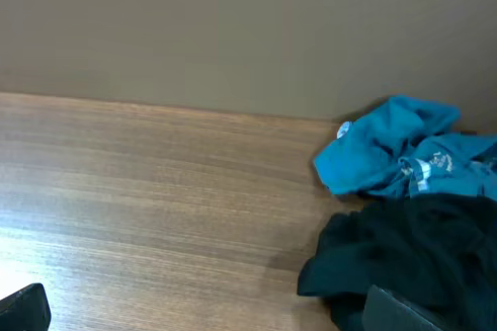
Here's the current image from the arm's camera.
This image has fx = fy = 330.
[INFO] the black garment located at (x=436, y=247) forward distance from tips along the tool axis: 0.182 m
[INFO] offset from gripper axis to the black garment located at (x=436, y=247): right 0.208 m and down 0.112 m
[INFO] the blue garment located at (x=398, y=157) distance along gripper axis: 0.341 m
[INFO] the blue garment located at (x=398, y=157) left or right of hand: right
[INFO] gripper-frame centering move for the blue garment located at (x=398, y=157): right 0.244 m and down 0.081 m
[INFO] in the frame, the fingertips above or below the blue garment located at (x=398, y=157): below
